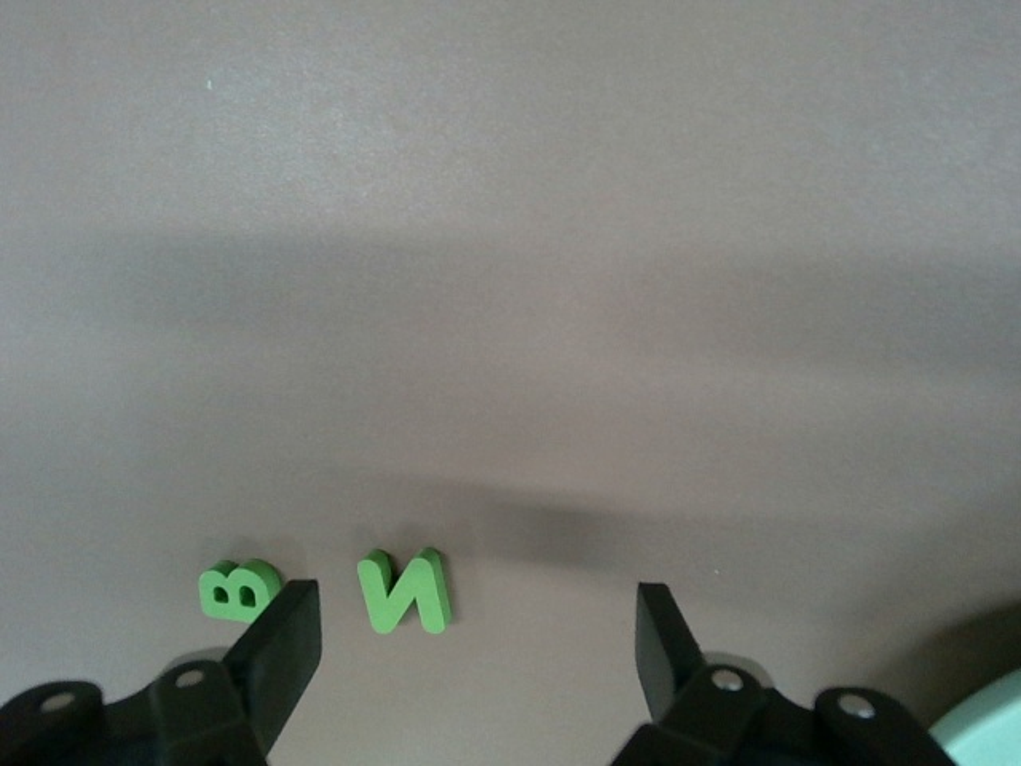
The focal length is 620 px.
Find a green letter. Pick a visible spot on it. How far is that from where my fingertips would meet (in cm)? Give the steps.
Where the fingertips would meet: pixel (476, 623), depth: about 16.4 cm
Green letter: pixel (423, 583), depth: about 22.2 cm
Forward = object depth - fingertip depth = 22.2 - 16.4 = 5.8 cm
Right of the fingertips: about -2.3 cm
Down from the fingertips: about 0.7 cm
Straight-line distance = sqrt(forward^2 + right^2 + down^2) = sqrt(5.8^2 + (-2.3)^2 + 0.7^2) = 6.3 cm
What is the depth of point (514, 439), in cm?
20.9
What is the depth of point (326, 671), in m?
0.254
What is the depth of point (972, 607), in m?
0.195
